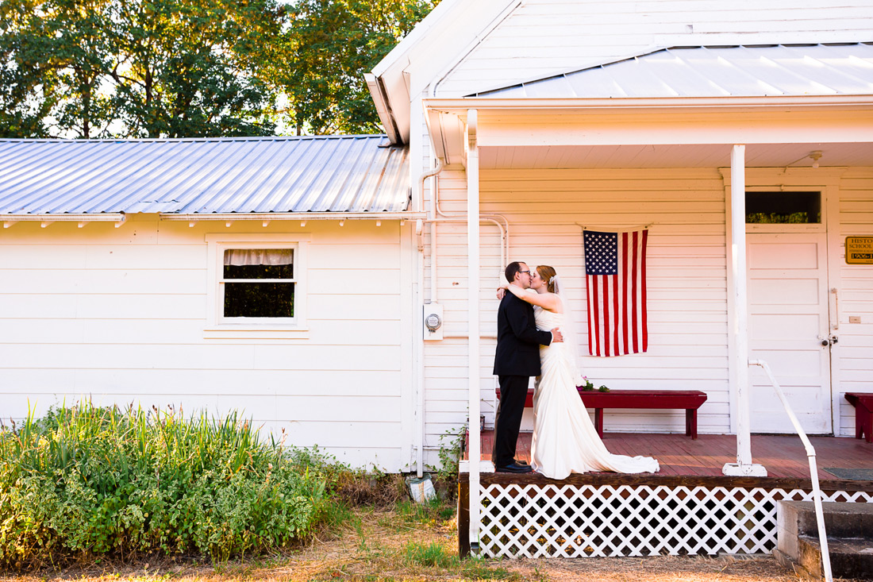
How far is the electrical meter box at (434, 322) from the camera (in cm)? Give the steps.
Opposite edges: (433, 303), (433, 340)
Real span ≈ 40.1 cm
Apparent span = 340 − 303 = 37 px
Focal length ≈ 660 px
Depth = focal length × real span ÷ apparent span = 660 × 40.1 ÷ 37 = 715.3 cm
